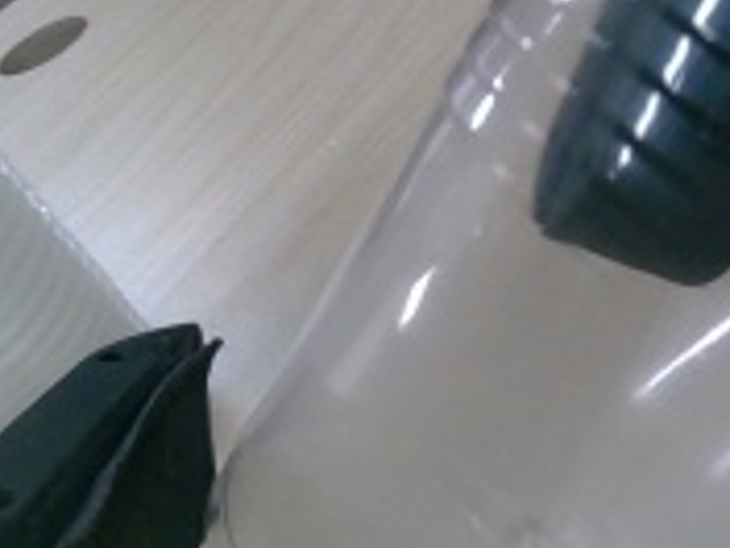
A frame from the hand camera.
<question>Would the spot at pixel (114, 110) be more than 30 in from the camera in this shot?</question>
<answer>nope</answer>
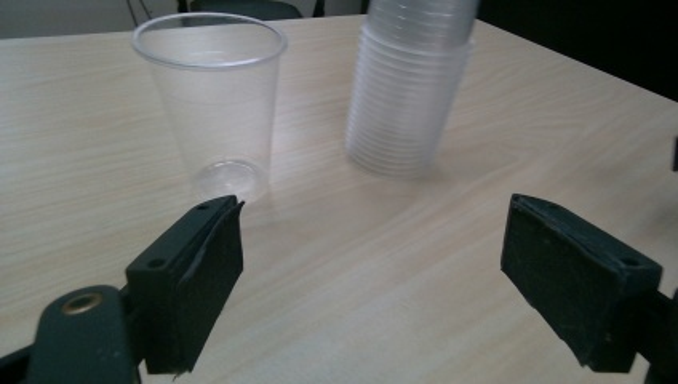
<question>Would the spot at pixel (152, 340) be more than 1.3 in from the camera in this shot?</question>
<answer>yep</answer>
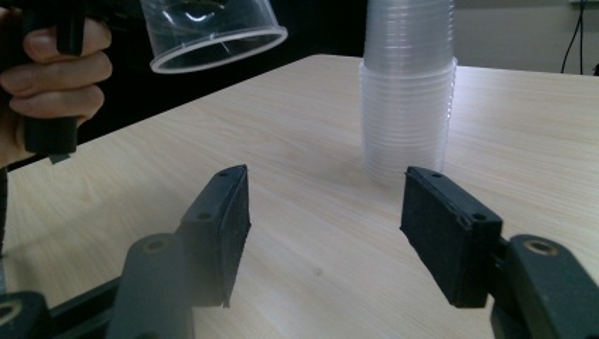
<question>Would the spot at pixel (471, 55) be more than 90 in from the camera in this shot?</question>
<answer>nope</answer>
